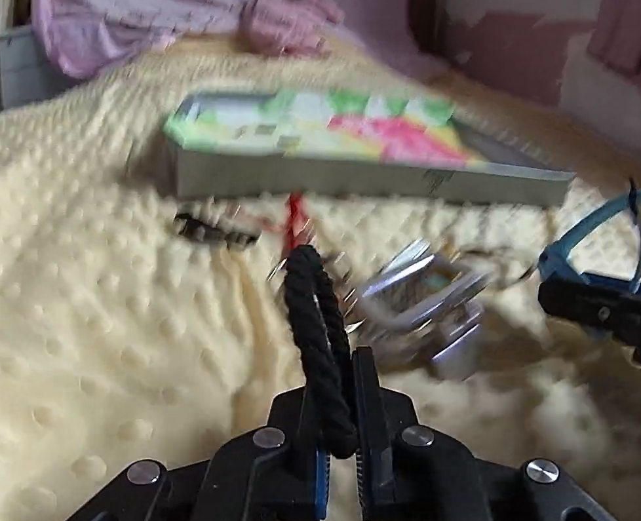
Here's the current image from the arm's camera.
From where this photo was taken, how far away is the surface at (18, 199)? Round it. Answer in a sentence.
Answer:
The surface at (18, 199) sits about 20 cm away.
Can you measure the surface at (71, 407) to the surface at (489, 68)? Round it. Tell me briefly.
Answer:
About 181 cm apart.
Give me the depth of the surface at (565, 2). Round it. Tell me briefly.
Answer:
101 cm, roughly.
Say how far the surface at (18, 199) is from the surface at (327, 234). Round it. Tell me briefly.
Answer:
Straight line: 20 cm.
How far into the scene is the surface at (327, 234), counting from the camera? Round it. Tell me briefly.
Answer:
Close to 24 cm.
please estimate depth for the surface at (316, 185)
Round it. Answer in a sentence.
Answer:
Its depth is about 27 cm.
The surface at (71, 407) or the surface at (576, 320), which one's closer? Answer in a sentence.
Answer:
The surface at (71, 407) is closer.
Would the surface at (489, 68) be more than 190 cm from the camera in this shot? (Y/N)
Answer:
N
